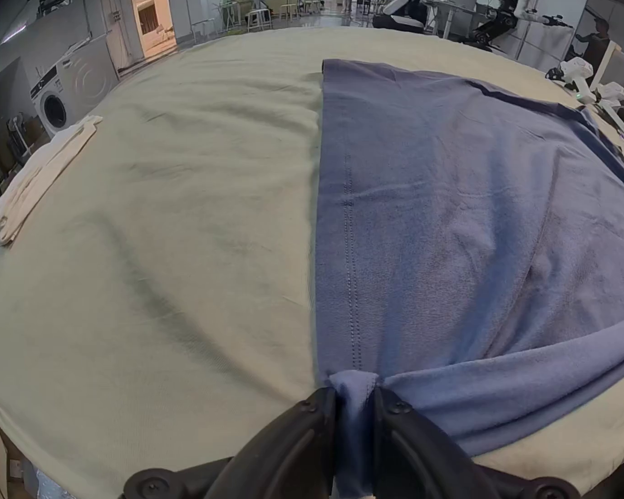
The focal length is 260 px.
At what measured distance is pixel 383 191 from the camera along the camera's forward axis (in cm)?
15.8

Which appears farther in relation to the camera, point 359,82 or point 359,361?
point 359,82

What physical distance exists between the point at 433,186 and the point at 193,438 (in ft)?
0.722

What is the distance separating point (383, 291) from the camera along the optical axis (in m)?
0.144

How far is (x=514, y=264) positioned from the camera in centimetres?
14.1

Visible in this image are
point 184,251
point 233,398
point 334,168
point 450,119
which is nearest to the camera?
point 233,398

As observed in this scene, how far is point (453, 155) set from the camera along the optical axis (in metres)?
0.180

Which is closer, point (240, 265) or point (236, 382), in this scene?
point (236, 382)

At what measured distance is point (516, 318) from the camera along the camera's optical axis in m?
0.126

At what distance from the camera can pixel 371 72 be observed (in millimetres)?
286

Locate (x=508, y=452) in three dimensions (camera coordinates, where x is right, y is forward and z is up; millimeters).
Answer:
(113, 87, -120)

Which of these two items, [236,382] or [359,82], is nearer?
[236,382]

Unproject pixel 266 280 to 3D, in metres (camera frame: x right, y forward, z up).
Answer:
(-0.024, 0.130, -0.015)

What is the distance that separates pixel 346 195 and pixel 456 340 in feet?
0.364

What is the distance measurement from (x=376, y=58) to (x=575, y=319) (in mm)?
470

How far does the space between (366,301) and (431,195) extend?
101 mm

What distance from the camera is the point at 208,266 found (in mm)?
137

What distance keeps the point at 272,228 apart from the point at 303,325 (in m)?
0.059

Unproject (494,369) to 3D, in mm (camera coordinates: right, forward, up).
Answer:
(95, 101, -62)

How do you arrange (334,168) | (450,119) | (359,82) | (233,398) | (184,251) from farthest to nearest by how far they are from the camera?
(359,82)
(450,119)
(334,168)
(184,251)
(233,398)

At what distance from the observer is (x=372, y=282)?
0.481ft

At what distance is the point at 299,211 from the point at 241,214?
3.6 centimetres

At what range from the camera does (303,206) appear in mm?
156
